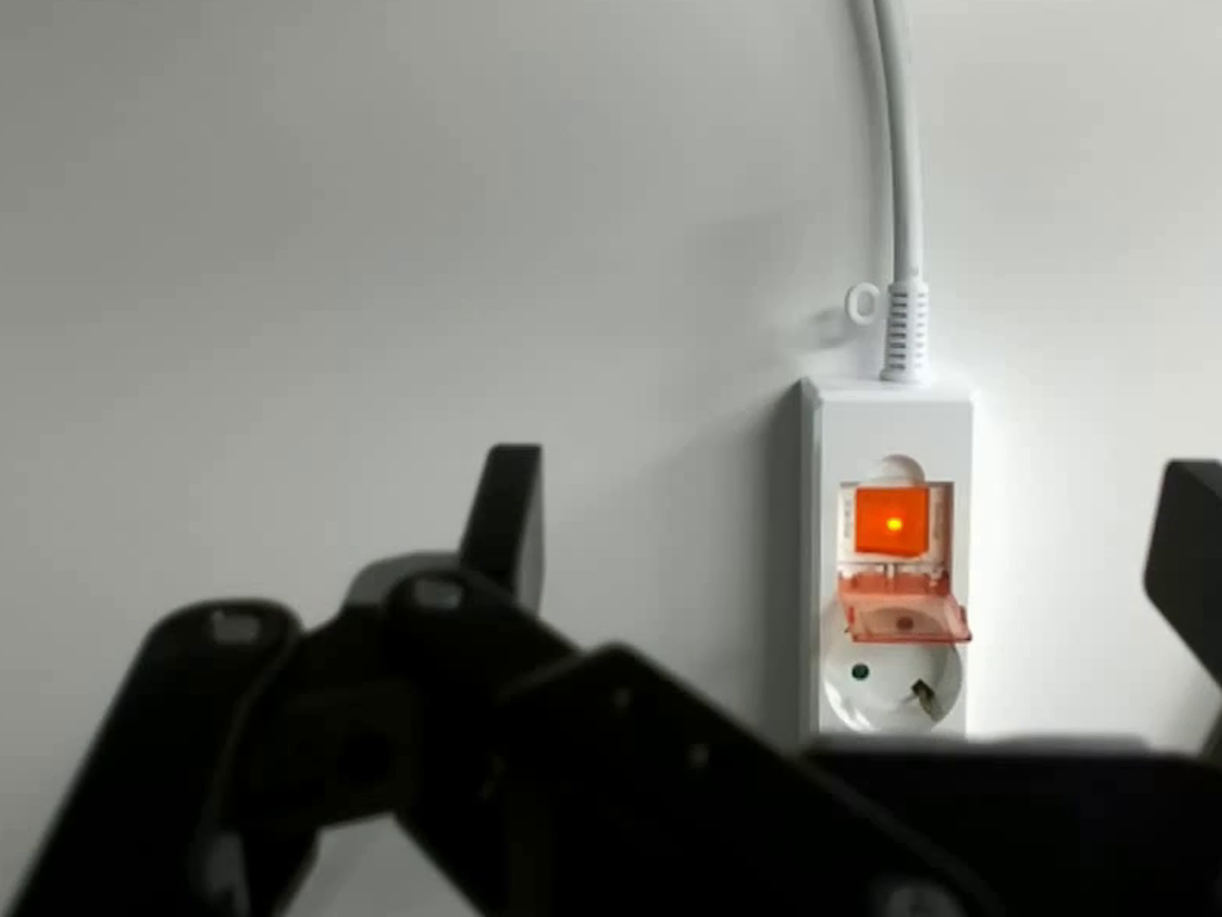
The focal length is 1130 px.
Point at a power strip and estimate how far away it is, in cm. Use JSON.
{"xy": [885, 432], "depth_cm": 34.2}
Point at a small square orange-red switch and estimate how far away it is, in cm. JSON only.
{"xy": [891, 509], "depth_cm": 34.8}
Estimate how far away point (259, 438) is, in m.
0.379
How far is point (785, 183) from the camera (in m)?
0.360
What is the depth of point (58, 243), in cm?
37.2
